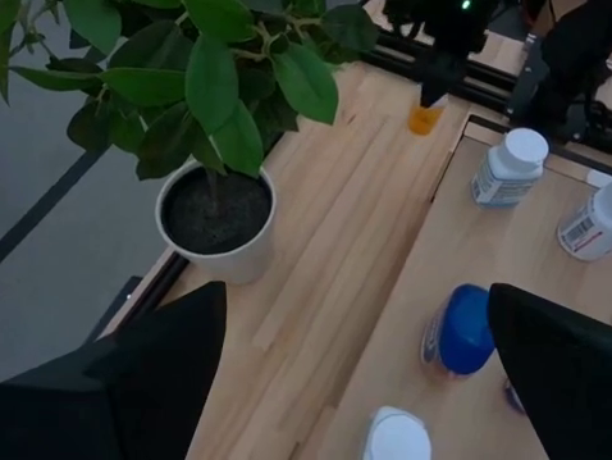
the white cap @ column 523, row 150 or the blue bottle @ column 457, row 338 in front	The blue bottle
